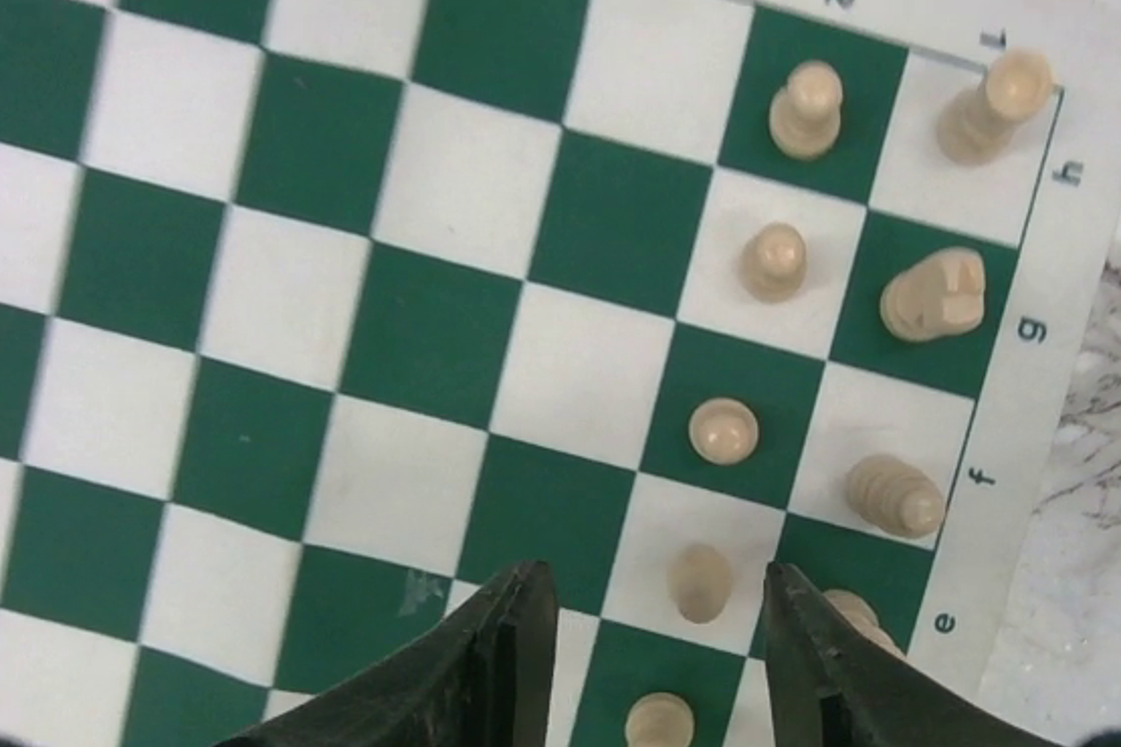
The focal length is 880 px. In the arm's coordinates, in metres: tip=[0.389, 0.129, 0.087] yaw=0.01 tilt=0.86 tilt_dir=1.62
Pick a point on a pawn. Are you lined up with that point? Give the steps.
Pawn: at (655, 733)
Spot straight below the gripper: (678, 546)
Gap right in the picture: about -0.005 m
Gap up in the picture: about -0.044 m
Picture right, in the arm's axes = (cos(yaw), sin(yaw)) = (cos(0.01), sin(0.01)) = (1.000, 0.010)
Picture up, in the arm's axes = (-sin(yaw), cos(yaw)) = (-0.010, 1.000)
Move = gap right * picture right + gap up * picture up = -0.005 * (1.000, 0.010) + (-0.044) * (-0.010, 1.000) = (-0.005, -0.044) m
Target = tip + move = (0.389, 0.129) + (-0.005, -0.044) = (0.384, 0.085) m
Length of the move = sqrt((-0.005)^2 + (-0.044)^2) = 0.044 m
Lined up (within 0.02 m)? 0.044 >= 0.02, so no
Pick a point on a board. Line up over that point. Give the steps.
Board: at (229, 346)
Spot straight below the gripper: (678, 546)
Gap right in the picture: about -0.108 m
Gap up in the picture: about 0.049 m
Picture right, in the arm's axes = (cos(yaw), sin(yaw)) = (cos(0.01), sin(0.01)) = (1.000, 0.010)
Picture up, in the arm's axes = (-sin(yaw), cos(yaw)) = (-0.010, 1.000)
Move = gap right * picture right + gap up * picture up = -0.108 * (1.000, 0.010) + 0.049 * (-0.010, 1.000) = (-0.108, 0.048) m
Target = tip + move = (0.389, 0.129) + (-0.108, 0.048) = (0.281, 0.177) m
Length of the move = sqrt((-0.108)^2 + 0.048^2) = 0.118 m
Lined up already (within 0.02 m)? 0.118 >= 0.02, so no
